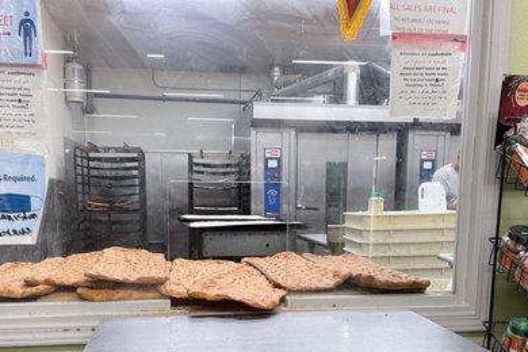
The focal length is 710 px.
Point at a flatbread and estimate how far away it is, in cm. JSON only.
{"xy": [371, 272], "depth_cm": 182.7}
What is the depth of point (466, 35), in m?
1.744
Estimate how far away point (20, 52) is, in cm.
162.1
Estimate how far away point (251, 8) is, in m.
2.026
